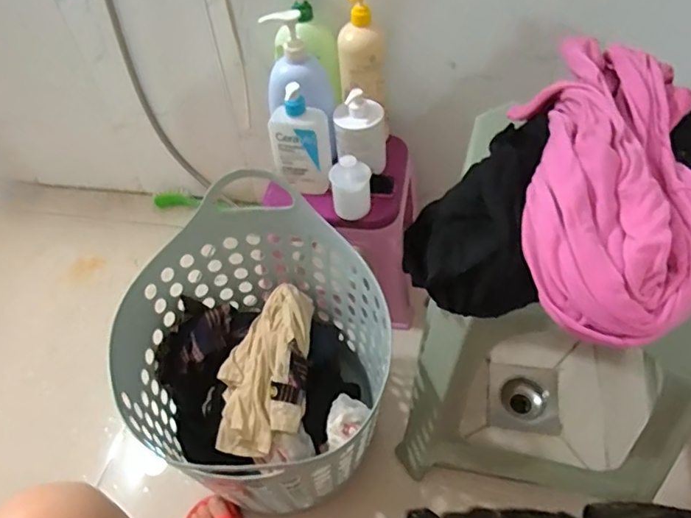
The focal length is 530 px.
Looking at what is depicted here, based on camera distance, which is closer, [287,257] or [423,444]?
[423,444]

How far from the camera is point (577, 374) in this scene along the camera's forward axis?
39.14 inches

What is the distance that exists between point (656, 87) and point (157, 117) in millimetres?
1018

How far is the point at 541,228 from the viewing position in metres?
0.432

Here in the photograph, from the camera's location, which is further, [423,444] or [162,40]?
[162,40]

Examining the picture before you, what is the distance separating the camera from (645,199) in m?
0.411

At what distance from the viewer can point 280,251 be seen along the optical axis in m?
0.892

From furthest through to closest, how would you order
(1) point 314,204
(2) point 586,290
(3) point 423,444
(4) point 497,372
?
(4) point 497,372, (1) point 314,204, (3) point 423,444, (2) point 586,290

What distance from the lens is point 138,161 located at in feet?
4.309

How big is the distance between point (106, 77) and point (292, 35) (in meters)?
0.501

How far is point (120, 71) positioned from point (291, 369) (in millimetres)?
716

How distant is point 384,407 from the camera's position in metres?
0.937

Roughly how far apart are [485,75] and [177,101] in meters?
0.668

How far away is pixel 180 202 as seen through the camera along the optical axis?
1331mm

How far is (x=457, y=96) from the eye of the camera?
39.55 inches

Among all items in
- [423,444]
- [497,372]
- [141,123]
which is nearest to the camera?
[423,444]

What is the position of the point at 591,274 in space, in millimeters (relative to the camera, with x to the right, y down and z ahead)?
(184, 12, 400)

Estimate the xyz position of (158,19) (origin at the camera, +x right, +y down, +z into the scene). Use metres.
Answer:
(-0.347, -0.444, 0.989)

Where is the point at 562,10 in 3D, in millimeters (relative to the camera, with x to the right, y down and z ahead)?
(358, -410, 882)

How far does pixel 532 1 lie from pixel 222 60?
573 millimetres

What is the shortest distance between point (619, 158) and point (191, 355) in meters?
0.651

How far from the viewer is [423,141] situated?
106.3 centimetres
